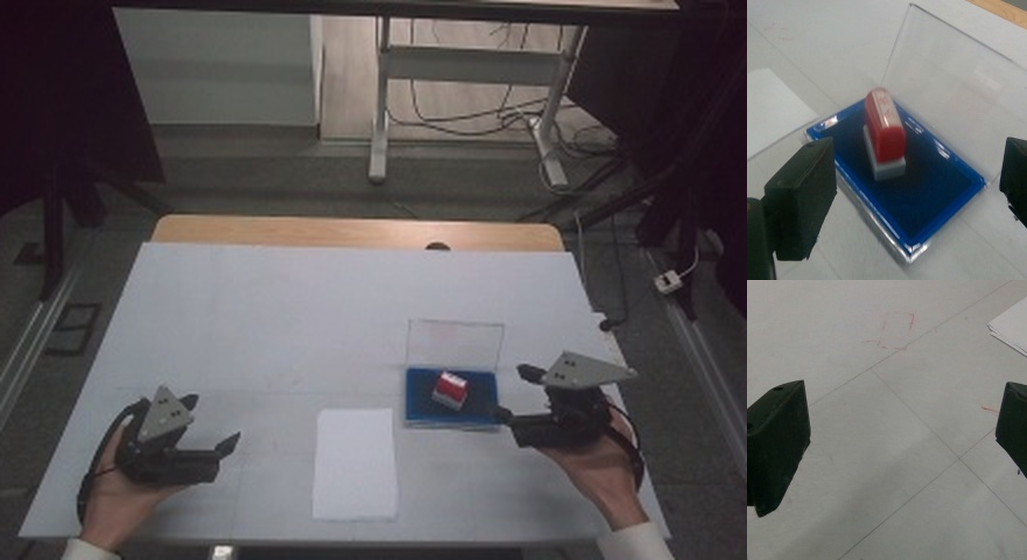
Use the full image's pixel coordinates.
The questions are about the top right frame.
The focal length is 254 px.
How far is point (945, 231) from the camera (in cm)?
18.6
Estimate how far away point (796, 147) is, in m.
0.223
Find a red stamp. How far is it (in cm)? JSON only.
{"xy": [882, 130], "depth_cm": 15.6}
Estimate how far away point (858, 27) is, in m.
0.348
